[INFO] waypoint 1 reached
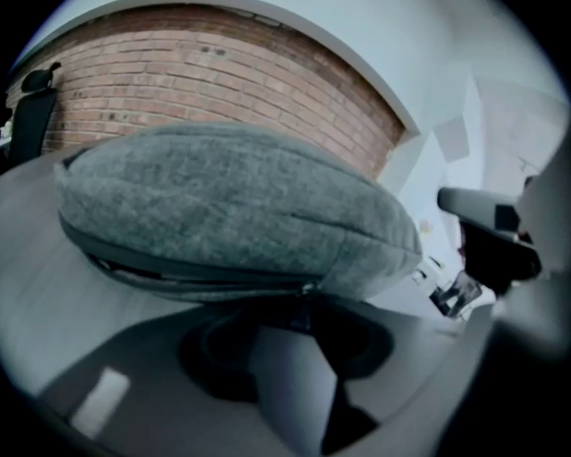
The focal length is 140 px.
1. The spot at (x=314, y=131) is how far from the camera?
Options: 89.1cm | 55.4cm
55.4cm
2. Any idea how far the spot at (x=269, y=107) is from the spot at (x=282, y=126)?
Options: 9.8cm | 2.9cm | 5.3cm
9.8cm
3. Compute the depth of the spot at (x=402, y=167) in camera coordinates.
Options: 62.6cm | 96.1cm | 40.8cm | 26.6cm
62.6cm
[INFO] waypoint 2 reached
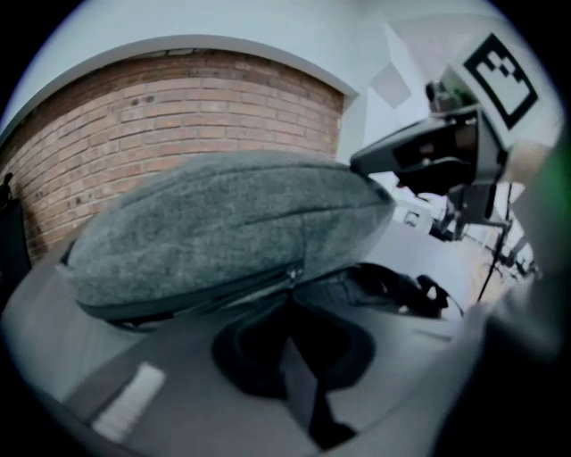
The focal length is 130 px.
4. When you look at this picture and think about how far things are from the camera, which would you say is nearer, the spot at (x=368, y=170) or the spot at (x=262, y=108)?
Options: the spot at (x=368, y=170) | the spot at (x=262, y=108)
the spot at (x=368, y=170)
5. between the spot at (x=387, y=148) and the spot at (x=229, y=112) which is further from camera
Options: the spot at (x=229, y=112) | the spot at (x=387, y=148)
the spot at (x=229, y=112)
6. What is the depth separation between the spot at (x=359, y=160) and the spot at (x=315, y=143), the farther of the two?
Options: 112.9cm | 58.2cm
58.2cm
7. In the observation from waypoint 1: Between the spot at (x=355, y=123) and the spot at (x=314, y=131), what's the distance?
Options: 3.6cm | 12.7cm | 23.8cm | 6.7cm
23.8cm
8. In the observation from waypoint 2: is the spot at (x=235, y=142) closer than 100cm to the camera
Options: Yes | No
Yes
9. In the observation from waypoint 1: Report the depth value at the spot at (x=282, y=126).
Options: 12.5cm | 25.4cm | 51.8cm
51.8cm
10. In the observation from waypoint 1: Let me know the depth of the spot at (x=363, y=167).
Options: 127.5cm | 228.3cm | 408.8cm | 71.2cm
71.2cm
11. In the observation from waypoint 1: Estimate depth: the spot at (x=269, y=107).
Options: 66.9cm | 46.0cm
46.0cm
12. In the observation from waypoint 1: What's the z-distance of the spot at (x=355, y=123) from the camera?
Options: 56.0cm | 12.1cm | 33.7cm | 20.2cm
56.0cm
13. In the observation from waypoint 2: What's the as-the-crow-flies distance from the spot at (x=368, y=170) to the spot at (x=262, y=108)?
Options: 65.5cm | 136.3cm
65.5cm
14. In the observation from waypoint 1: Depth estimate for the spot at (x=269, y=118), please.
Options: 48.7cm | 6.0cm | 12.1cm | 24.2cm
48.7cm
